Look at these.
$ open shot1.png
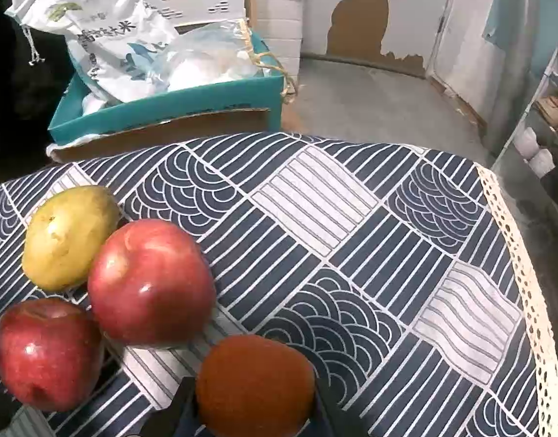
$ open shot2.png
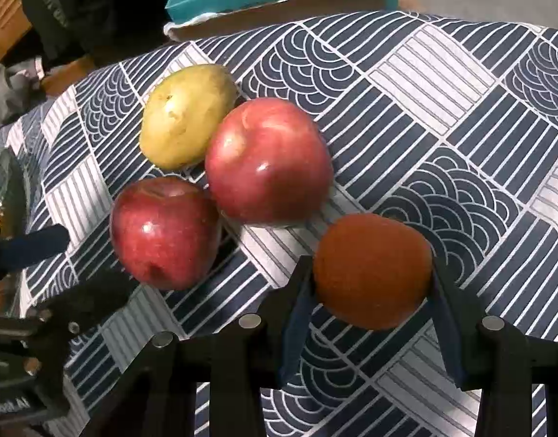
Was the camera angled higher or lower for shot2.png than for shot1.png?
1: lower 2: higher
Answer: 1
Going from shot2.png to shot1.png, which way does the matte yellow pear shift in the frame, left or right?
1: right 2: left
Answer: 2
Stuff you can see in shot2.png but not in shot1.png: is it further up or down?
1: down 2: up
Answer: 1
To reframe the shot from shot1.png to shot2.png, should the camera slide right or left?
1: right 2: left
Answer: 2
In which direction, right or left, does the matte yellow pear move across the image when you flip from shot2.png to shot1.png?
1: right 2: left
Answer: 2
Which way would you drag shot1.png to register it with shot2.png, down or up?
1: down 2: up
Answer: 2
